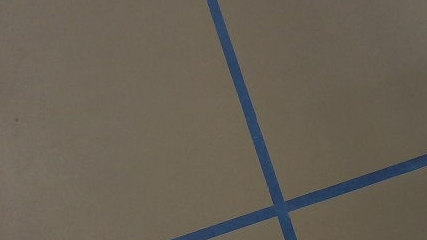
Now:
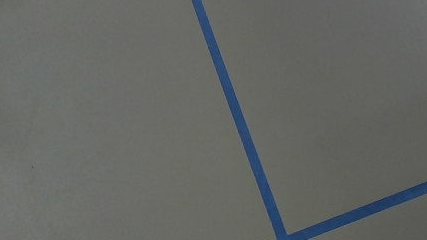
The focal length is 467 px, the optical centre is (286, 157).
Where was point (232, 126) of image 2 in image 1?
[231, 86]
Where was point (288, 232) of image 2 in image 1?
[286, 198]
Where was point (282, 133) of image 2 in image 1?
[284, 96]
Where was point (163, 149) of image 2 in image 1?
[157, 107]
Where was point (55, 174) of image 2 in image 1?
[42, 128]
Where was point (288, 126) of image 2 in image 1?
[290, 89]
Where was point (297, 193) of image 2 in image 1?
[297, 158]
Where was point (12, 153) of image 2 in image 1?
out of view
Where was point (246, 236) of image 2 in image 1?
[242, 200]
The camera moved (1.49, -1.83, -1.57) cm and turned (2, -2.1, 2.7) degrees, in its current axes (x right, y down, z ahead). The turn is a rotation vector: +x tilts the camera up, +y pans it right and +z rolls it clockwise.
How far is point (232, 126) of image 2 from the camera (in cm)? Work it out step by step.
Same point in image 1: (231, 86)
Lens distortion: small
Corrected for the turn = (231, 86) rotated by (-2, 2.1, -2.7) degrees = (246, 105)
Shift in y = 105 - 126 = -21 px
Pixels from centre = 105 - 157 = -52 px
Depth = (focal length · move down - pixels from centre · move ahead) / shift = (467 · (-1.83) - (-52) · (-1.57)) / (-21) = (-854.61 - 81.64) / (-21) = -936.25 / (-21) = 44.6 cm
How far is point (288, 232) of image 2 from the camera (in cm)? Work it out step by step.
Same point in image 1: (286, 198)
Lens distortion: small
Corrected for the turn = (286, 198) rotated by (-2, 2.1, -2.7) degrees = (305, 214)
Shift in y = 214 - 232 = -18 px
Pixels from centre = 214 - 157 = 57 px
Depth = (focal length · move down - pixels from centre · move ahead) / shift = (467 · (-1.83) - 57 · (-1.57)) / (-18) = (-854.61 - (-89.49)) / (-18) = -765.12 / (-18) = 42.5 cm
